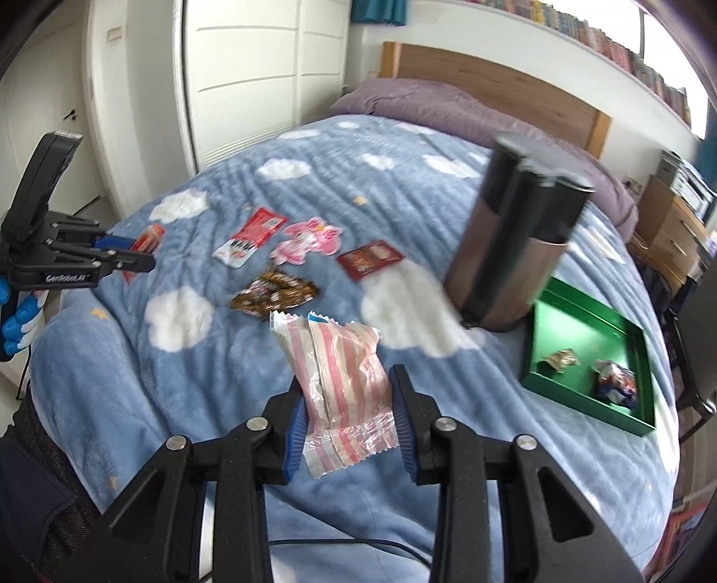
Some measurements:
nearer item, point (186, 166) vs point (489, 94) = point (186, 166)
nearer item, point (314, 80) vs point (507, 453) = point (507, 453)
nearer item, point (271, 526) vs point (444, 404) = point (271, 526)
